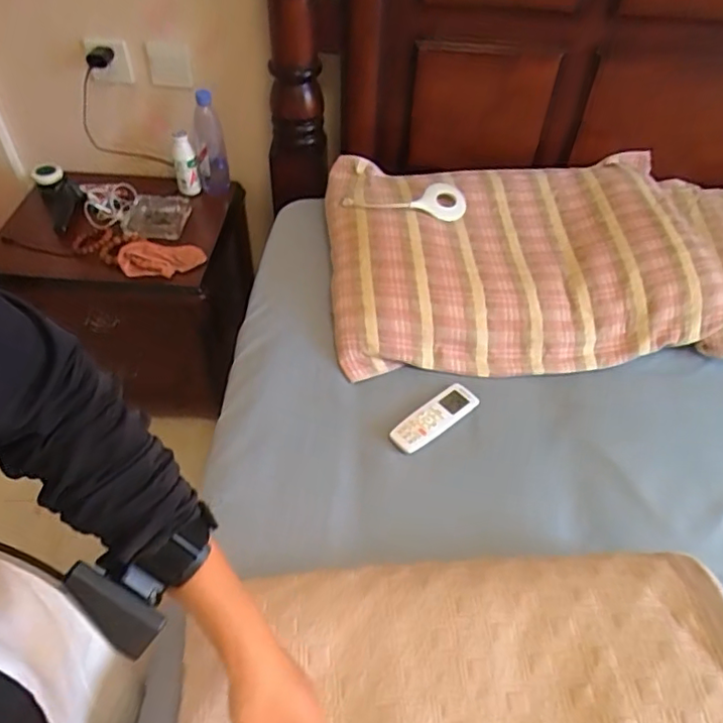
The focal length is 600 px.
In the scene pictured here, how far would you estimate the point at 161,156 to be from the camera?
141.2cm

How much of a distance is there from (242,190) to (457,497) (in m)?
0.922

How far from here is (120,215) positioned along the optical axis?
1332 millimetres

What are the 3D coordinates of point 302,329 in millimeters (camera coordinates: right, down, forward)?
(-105, -57, 1061)

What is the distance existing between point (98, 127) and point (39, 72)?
6.01 inches

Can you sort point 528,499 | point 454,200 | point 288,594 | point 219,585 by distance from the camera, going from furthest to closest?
point 454,200 → point 528,499 → point 288,594 → point 219,585

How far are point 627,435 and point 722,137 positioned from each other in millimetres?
646

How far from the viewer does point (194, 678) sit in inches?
23.22

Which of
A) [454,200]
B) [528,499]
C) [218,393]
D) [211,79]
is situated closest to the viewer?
[528,499]

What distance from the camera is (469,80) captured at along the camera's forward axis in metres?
1.153

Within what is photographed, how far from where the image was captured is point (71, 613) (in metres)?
0.564

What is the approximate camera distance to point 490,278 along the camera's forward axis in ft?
3.372

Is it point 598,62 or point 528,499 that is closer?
point 528,499

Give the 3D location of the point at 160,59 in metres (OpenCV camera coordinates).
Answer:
(-0.425, -0.639, 1.279)

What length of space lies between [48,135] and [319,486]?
108.9 centimetres

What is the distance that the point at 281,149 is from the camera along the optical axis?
130.3cm

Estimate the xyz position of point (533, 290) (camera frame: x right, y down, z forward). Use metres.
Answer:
(0.291, -0.119, 1.010)

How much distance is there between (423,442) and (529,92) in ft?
2.374

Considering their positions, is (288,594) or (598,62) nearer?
(288,594)

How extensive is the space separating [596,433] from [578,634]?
0.367 meters

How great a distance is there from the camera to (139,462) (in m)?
0.378

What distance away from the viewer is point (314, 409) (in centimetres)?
98.2

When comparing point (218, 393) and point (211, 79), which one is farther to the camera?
point (218, 393)
